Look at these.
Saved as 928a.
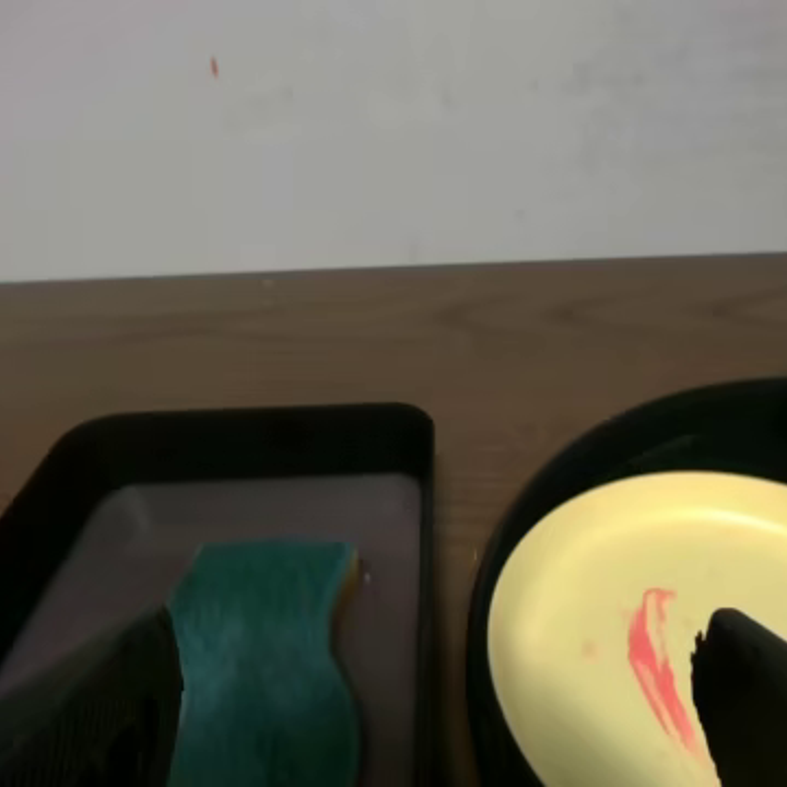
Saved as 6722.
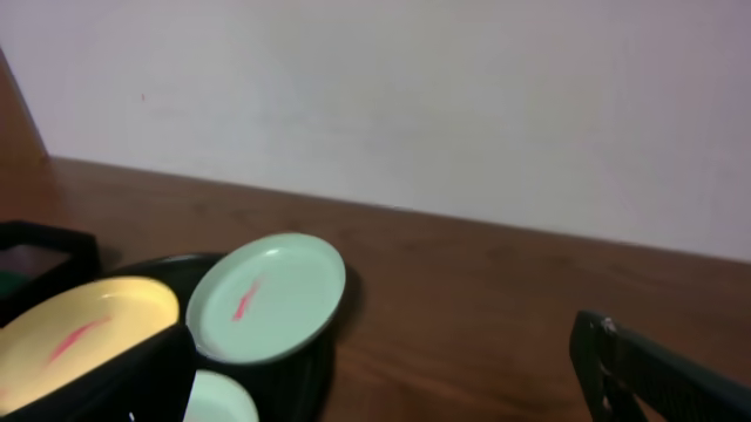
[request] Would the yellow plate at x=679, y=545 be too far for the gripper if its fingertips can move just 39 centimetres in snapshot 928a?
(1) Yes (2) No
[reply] 2
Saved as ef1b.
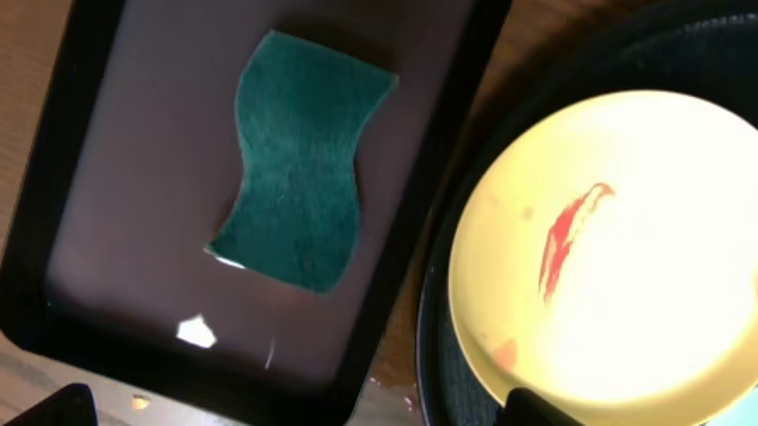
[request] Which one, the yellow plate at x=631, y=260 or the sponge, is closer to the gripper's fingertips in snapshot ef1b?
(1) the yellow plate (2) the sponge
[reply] 2
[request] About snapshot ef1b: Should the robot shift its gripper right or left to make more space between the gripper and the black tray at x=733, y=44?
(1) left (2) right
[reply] 1
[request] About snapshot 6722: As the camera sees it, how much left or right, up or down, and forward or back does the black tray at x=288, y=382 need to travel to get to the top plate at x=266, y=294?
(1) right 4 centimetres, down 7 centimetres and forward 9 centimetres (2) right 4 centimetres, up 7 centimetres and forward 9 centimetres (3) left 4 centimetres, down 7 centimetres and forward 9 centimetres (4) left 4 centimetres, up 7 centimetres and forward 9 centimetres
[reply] 4
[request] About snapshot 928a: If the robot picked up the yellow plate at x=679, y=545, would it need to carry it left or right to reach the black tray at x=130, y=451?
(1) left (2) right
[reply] 1
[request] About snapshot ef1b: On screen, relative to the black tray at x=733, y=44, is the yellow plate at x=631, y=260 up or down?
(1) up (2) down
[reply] 2
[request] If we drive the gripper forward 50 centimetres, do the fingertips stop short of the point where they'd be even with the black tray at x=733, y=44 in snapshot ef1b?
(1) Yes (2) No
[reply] 2
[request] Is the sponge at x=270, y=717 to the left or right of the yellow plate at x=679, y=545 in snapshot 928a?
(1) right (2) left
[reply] 2
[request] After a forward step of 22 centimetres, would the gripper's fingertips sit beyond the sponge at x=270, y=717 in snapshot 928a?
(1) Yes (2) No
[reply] 1
